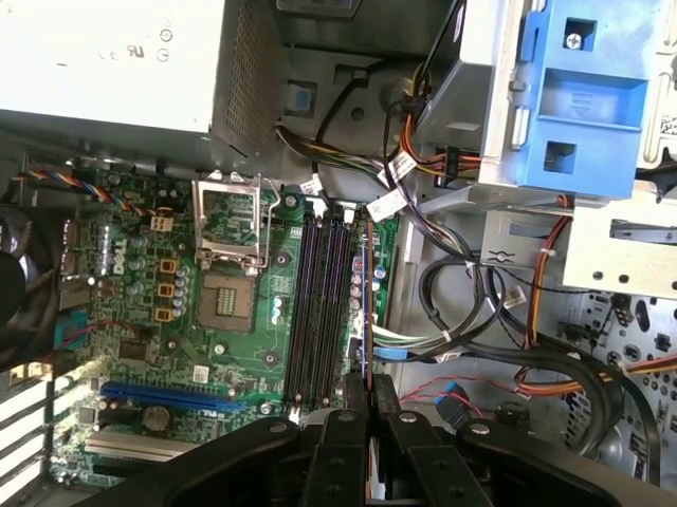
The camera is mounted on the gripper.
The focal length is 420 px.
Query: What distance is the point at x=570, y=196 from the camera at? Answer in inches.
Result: 6.4
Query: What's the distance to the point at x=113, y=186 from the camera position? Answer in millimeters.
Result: 308
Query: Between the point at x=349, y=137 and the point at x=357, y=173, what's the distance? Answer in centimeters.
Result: 2.7
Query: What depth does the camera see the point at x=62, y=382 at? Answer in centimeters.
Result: 31.9
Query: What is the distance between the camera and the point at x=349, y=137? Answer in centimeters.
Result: 31.1
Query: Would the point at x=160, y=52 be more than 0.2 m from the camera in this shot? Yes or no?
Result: no
